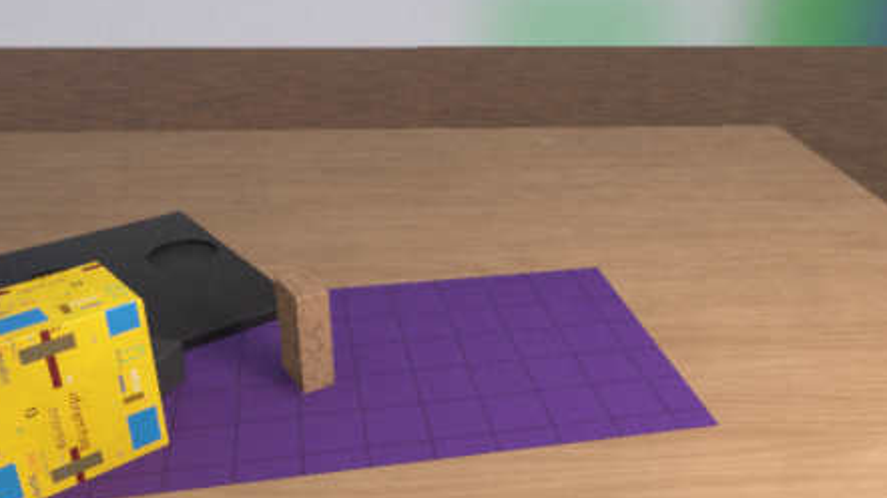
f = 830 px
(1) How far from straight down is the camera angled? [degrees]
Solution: 65
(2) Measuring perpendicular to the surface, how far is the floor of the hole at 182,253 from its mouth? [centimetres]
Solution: 0.5
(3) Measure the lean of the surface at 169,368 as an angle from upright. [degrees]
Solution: 1
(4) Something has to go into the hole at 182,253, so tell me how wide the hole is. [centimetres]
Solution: 5.3
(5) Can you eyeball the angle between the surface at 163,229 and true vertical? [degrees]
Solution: 90
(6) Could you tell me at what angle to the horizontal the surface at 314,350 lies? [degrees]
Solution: 90
